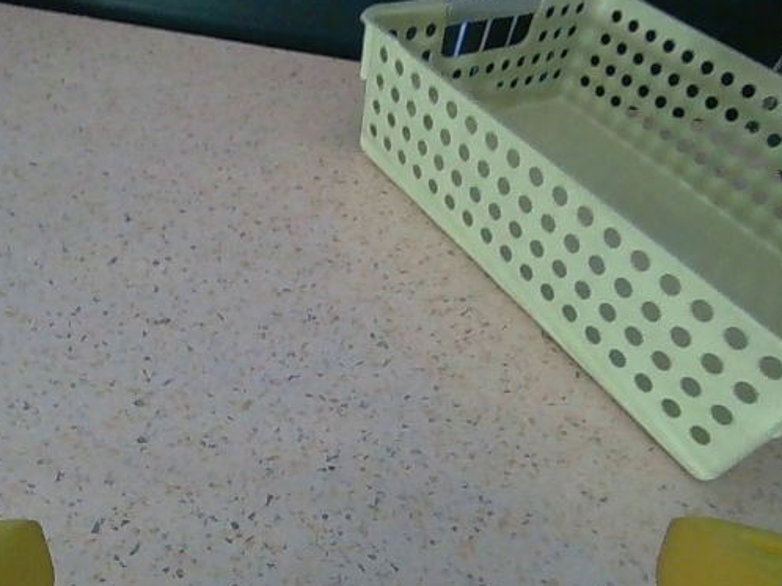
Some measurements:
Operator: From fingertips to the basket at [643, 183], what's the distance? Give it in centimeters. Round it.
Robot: Around 39 cm to the basket at [643, 183].
